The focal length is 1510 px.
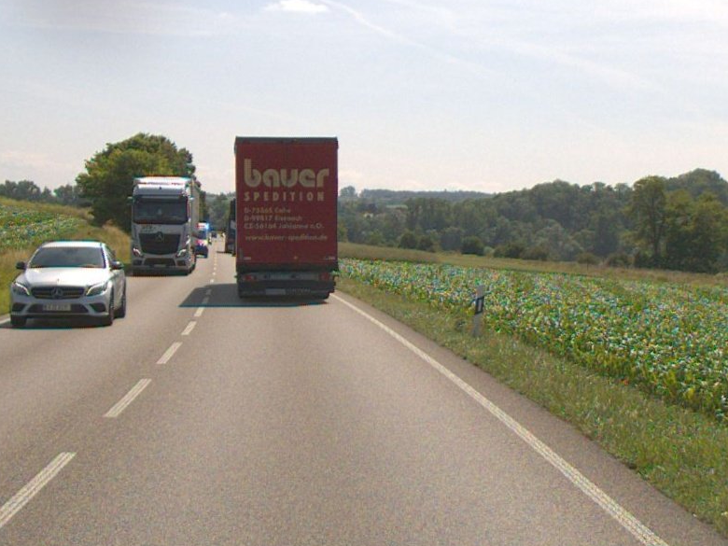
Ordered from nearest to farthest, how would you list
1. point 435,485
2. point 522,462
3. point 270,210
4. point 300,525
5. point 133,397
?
point 300,525 → point 435,485 → point 522,462 → point 133,397 → point 270,210

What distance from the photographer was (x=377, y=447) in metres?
11.3

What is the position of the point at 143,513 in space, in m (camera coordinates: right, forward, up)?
(-1.26, 8.66, -1.31)

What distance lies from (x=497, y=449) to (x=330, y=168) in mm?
25570

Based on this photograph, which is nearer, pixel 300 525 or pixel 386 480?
pixel 300 525

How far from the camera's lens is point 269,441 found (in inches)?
461

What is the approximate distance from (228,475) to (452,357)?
10340 millimetres

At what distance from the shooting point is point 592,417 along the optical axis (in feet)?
41.5

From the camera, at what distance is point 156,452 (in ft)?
36.2

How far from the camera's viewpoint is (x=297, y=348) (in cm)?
2162

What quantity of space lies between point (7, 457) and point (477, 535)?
13.7 feet

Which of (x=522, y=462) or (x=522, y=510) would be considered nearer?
(x=522, y=510)

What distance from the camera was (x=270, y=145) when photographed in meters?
36.6

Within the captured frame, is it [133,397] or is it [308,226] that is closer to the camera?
[133,397]

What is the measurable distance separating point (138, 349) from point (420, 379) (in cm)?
573

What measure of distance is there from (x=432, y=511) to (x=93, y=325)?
1962 centimetres

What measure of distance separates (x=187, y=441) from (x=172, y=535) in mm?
3580

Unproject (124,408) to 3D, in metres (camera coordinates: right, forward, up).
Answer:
(-2.20, 13.86, -1.18)

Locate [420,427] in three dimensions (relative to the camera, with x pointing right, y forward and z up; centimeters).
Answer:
(47, 1260, -123)

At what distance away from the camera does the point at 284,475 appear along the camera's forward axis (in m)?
10.0

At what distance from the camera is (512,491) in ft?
31.0

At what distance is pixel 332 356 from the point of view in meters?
20.3

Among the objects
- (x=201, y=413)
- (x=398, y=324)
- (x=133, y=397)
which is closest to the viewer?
(x=201, y=413)
